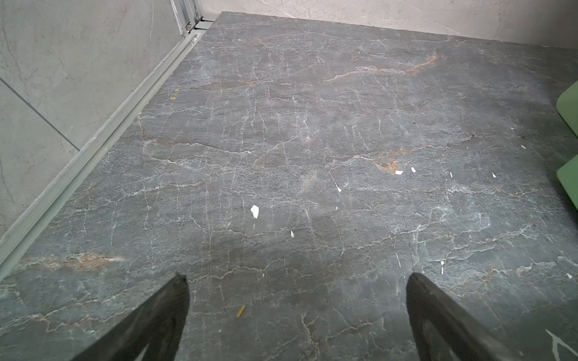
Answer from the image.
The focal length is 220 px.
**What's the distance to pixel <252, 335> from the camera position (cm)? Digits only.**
13.7

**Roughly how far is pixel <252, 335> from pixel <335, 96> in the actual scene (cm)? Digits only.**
22.2

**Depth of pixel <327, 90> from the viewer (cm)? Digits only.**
25.3

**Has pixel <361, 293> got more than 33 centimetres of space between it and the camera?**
nope

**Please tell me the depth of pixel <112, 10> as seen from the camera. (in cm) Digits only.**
27.9

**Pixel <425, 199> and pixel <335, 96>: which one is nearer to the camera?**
pixel <425, 199>

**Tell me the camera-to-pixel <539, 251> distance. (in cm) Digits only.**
15.8

